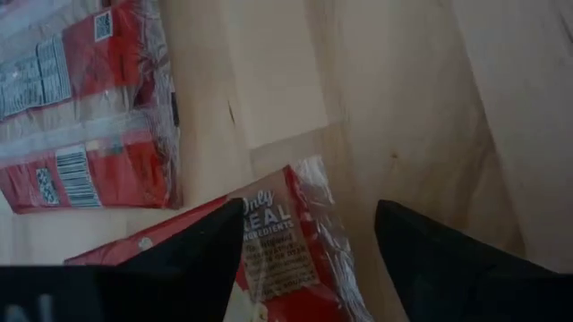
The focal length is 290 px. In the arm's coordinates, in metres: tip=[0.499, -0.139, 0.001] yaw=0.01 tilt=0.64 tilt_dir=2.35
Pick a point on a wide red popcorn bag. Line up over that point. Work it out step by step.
Wide red popcorn bag: pixel (295, 286)
Spot straight below the gripper: (315, 214)
Error right in the image ≈ -0.005 m
Error up in the image ≈ -0.025 m
Image right, in the arm's axes = (cos(yaw), sin(yaw)) = (cos(0.01), sin(0.01)) = (1.000, 0.010)
Image up, in the arm's axes = (-sin(yaw), cos(yaw)) = (-0.010, 1.000)
Move = error right × image right + error up × image up = -0.005 × (1.000, 0.010) + (-0.025) × (-0.010, 1.000) = (-0.005, -0.025) m
Goal = tip + move = (0.499, -0.139) + (-0.005, -0.025) = (0.494, -0.164) m
Distance to move = √((-0.005)² + (-0.025)²) = 0.025 m
Lined up before the move (within 0.02 m)? 0.025 ≥ 0.02, so no
